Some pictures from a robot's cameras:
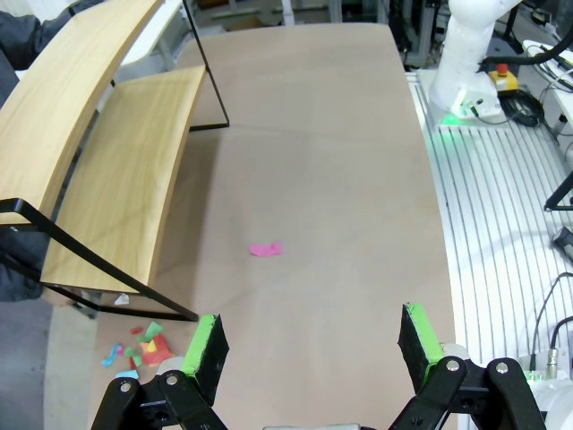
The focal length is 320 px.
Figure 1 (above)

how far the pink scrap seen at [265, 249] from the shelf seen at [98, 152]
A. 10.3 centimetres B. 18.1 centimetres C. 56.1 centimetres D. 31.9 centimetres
D
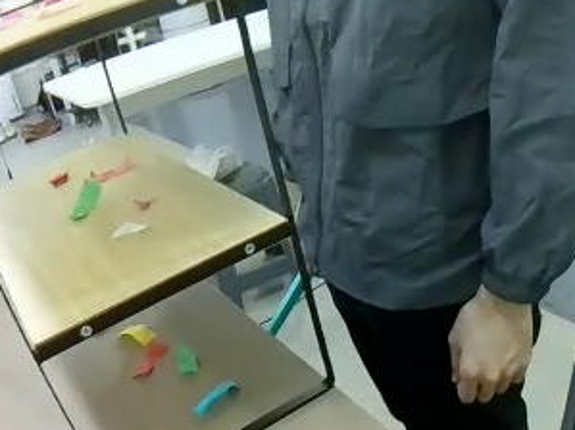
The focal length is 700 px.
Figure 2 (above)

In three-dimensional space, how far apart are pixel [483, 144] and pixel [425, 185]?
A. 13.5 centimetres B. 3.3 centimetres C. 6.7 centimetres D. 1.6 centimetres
C
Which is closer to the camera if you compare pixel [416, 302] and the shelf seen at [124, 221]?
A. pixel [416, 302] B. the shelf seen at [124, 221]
B
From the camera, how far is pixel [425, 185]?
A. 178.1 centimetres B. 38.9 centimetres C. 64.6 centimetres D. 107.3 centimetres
C
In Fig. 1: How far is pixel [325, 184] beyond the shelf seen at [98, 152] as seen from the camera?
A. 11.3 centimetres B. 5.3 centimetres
A
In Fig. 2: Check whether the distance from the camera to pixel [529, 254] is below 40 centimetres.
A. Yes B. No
B
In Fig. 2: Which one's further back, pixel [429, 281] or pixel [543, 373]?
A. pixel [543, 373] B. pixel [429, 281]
A
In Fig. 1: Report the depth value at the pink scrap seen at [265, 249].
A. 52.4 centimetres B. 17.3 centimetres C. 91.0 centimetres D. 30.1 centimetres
A
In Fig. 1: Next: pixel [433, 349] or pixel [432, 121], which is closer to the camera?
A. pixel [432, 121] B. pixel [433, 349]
B
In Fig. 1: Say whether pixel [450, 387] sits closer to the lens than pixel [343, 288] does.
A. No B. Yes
B
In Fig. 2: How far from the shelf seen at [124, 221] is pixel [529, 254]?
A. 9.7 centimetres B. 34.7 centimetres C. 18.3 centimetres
B
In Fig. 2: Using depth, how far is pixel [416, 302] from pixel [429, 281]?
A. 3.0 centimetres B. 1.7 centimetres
A
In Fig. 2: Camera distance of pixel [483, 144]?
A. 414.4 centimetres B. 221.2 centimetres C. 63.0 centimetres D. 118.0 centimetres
C
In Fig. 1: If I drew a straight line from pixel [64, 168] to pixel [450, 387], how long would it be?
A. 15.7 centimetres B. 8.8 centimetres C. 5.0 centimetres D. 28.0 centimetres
D
